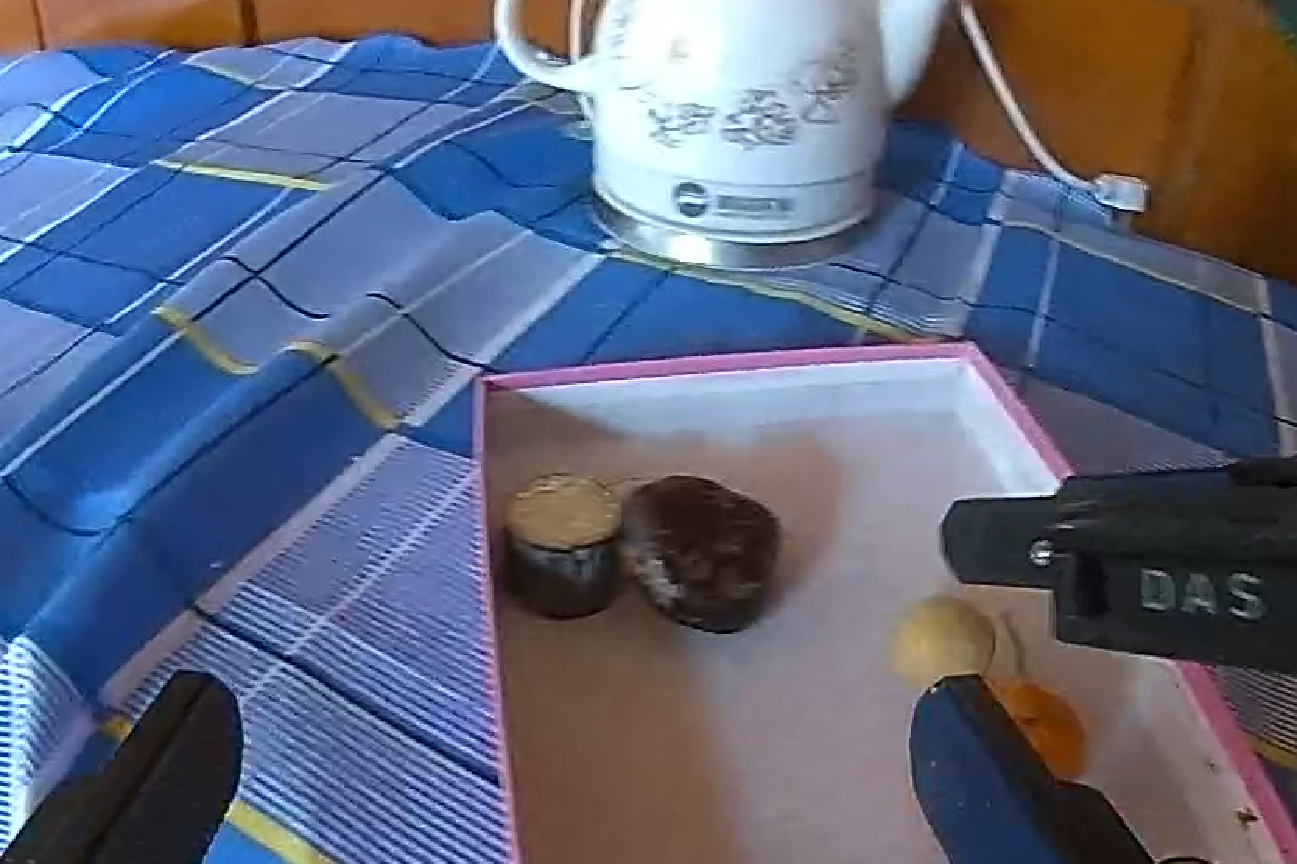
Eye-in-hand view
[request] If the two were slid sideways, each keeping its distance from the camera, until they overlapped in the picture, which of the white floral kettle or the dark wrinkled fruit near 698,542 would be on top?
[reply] the dark wrinkled fruit
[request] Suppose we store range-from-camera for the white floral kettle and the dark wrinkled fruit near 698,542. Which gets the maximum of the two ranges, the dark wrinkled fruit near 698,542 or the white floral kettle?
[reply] the white floral kettle
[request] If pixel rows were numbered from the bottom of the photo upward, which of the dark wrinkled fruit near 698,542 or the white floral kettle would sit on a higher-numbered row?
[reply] the white floral kettle
